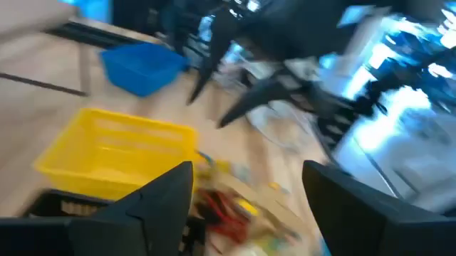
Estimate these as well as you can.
**How far apart are the jaw tips and the yellow tray at pixel (114, 153) in cm?**
The gap from the gripper tips to the yellow tray at pixel (114, 153) is around 27.8 cm.

